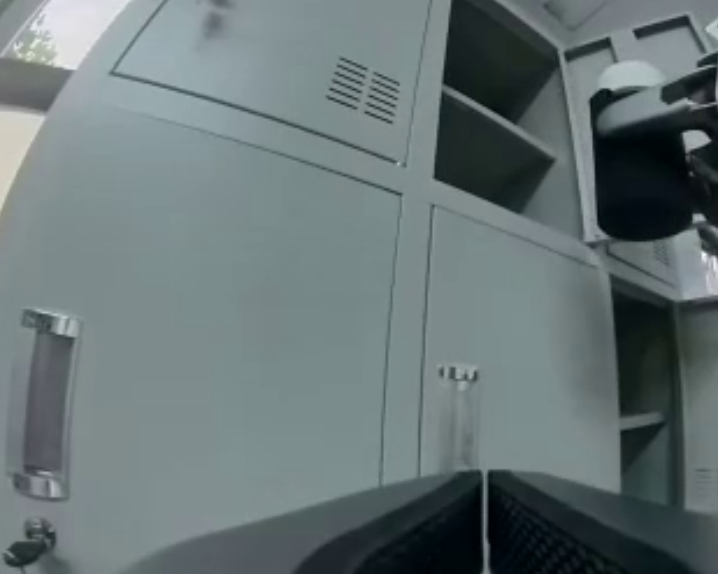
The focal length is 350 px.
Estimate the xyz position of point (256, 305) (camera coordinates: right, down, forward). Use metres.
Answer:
(-0.069, 0.012, 0.246)

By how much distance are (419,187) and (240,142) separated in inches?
6.11

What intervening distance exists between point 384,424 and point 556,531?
199 millimetres

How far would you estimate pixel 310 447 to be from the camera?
0.766ft

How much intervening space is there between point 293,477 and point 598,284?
40.9 cm

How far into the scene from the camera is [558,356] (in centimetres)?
32.8

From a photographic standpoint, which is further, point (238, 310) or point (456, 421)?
point (456, 421)

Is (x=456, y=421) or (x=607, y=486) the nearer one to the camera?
(x=456, y=421)

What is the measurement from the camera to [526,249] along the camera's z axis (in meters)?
0.347

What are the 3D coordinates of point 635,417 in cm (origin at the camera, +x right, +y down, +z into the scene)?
(44.0, 22.3, 43.4)

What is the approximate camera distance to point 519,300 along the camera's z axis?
32.6 centimetres

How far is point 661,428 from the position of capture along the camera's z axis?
477 millimetres

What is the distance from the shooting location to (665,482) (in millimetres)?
439

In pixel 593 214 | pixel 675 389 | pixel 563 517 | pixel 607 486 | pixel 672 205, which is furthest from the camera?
pixel 675 389

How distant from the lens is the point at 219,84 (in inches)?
10.80

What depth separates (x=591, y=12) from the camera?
1.177 m

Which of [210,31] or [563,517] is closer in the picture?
[563,517]

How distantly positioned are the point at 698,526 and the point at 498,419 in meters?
0.258

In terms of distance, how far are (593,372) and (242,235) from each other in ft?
1.271

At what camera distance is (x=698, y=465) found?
14.63 inches

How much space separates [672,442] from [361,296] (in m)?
0.660

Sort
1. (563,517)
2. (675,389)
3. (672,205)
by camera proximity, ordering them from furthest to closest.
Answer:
(675,389) → (672,205) → (563,517)

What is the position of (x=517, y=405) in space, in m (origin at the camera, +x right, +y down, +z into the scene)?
(0.143, 0.114, 0.294)
